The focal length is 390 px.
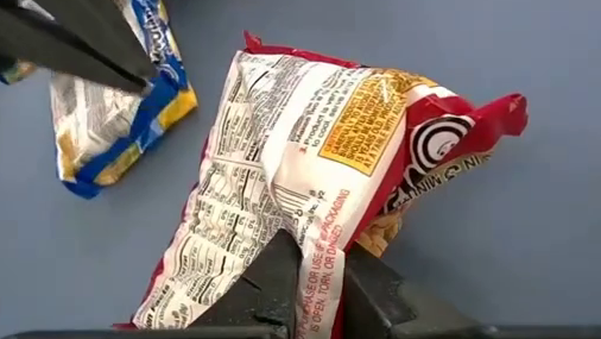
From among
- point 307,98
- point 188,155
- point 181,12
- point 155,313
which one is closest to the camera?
point 307,98

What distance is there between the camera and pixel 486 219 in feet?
0.429

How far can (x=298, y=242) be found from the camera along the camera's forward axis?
0.274 ft

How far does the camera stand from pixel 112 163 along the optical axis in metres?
0.224

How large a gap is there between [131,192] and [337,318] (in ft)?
0.628

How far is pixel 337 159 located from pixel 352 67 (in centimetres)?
2.9

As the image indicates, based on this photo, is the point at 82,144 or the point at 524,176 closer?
the point at 524,176

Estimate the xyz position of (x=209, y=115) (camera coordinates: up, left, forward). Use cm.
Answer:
(3.0, 5.1, 21.5)

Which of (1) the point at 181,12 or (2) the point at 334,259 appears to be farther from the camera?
(1) the point at 181,12

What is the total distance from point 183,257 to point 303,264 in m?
0.062

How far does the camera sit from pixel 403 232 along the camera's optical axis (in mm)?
144

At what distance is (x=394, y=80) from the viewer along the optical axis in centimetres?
9.0

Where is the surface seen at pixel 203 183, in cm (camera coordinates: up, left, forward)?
(-0.5, 3.4, 13.3)

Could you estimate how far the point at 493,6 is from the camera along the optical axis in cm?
14.8

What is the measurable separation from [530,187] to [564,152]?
0.014m

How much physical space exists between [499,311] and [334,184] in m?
0.079

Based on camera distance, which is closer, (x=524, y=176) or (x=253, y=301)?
(x=253, y=301)

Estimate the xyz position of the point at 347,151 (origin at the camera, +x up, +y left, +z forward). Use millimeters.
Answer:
(4, -10, 85)

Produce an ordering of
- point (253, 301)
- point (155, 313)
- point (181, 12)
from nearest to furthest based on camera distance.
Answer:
point (253, 301) → point (155, 313) → point (181, 12)

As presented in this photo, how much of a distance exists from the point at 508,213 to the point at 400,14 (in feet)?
0.304

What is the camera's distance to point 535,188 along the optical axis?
0.414 ft

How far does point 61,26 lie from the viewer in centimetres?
11.9

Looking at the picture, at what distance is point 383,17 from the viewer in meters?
0.172
